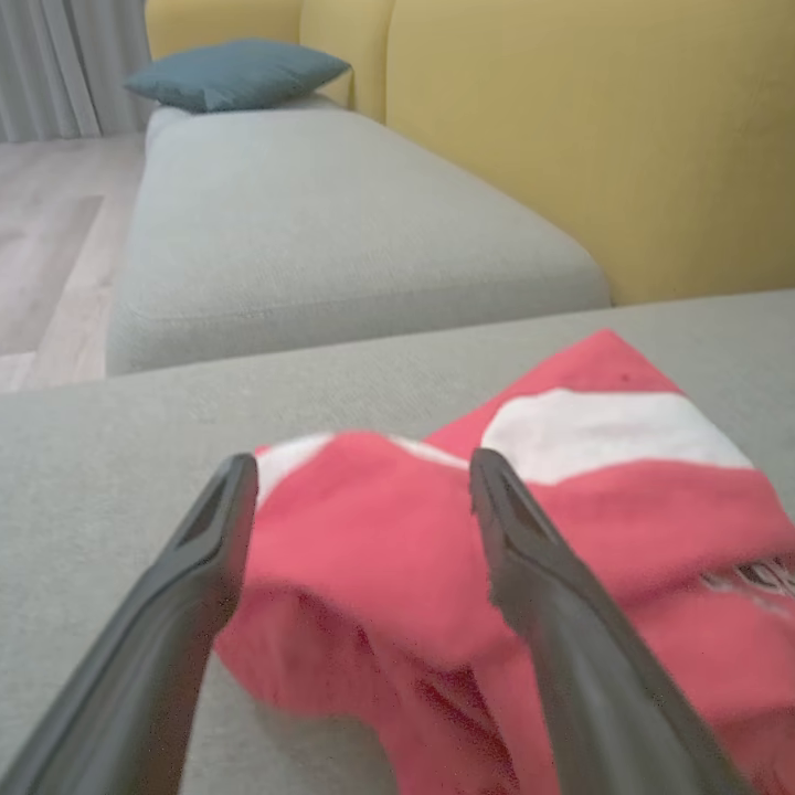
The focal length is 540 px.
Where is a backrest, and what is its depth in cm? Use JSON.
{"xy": [717, 130], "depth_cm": 50.5}
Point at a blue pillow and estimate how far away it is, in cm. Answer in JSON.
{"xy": [251, 73], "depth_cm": 139.3}
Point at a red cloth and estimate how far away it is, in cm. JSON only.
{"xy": [353, 500], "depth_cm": 14.9}
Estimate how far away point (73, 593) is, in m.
0.213
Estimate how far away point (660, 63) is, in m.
0.545
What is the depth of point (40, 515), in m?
0.249
